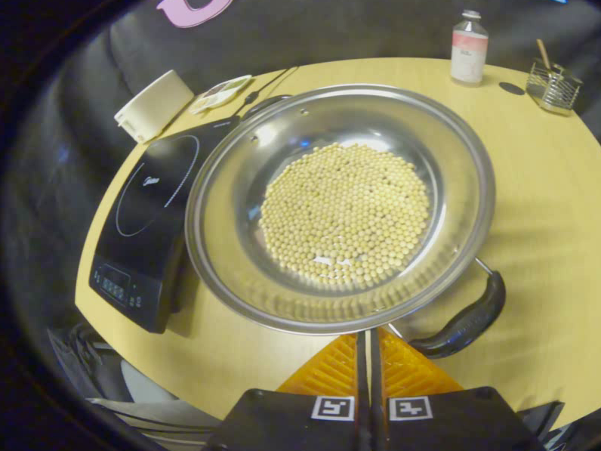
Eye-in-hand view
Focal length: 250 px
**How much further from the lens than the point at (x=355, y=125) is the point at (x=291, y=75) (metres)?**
It's 0.23 meters deeper.

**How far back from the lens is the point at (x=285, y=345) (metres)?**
Its depth is about 0.20 meters.

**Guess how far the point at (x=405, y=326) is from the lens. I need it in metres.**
Looks like 0.18 meters.

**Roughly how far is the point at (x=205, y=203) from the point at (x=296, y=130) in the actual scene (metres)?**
Approximately 0.14 meters.

